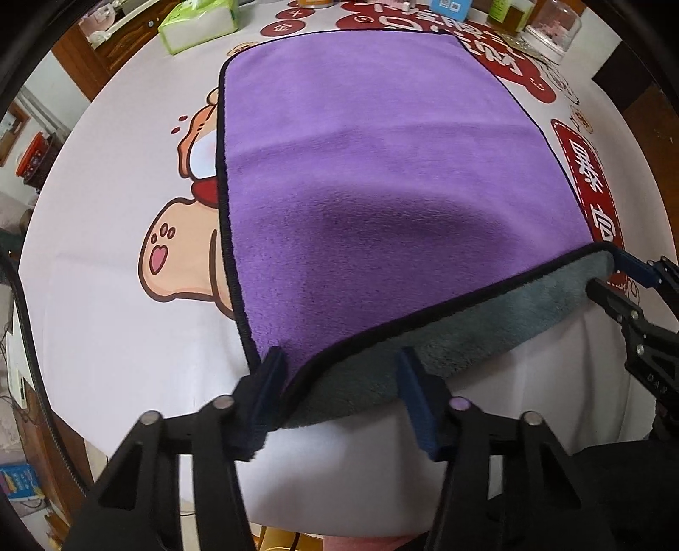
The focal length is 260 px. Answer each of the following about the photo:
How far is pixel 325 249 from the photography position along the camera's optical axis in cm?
13.6

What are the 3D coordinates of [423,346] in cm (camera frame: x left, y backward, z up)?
(-4.3, -12.4, -3.0)

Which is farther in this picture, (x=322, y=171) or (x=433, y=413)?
(x=322, y=171)

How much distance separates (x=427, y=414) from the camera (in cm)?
7.3

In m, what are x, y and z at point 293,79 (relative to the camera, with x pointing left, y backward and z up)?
(0.036, -0.162, 0.171)

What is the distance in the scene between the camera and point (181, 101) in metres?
0.166

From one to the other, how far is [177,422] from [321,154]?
0.157m

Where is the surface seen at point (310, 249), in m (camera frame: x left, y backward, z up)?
(0.015, -0.136, 0.020)

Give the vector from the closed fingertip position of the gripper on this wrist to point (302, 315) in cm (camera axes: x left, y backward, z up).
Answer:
(1.8, 0.0, 2.1)

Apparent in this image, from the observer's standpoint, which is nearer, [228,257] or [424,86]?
[228,257]

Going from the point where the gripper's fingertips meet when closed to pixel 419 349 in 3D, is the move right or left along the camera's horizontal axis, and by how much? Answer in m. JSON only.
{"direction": "right", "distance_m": 0.041}

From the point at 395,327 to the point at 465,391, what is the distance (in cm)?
6.1

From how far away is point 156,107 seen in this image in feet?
0.547

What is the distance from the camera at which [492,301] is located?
12.9 centimetres

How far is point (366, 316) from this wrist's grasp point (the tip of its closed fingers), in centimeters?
2.5

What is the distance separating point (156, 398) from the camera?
0.124m

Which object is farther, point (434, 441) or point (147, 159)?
point (147, 159)

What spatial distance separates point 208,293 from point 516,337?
0.183 m

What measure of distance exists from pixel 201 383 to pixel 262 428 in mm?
73

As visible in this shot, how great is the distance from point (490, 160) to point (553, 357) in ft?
0.496

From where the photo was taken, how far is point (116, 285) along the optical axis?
5.32 inches

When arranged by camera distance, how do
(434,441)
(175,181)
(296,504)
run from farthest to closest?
(175,181), (296,504), (434,441)

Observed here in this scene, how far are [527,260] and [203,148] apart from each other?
0.240 meters

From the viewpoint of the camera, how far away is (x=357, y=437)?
0.125 m

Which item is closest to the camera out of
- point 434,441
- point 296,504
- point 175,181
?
point 434,441

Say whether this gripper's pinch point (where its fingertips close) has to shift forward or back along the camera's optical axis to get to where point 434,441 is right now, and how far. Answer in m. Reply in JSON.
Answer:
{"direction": "back", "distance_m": 0.067}

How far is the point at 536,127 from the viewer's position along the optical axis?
0.554 ft
